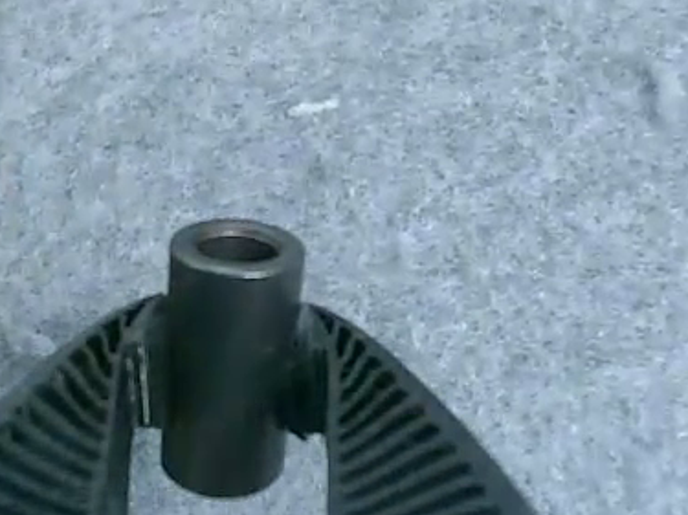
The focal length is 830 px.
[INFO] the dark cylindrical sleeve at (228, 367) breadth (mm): 17
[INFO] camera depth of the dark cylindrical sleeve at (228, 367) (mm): 117
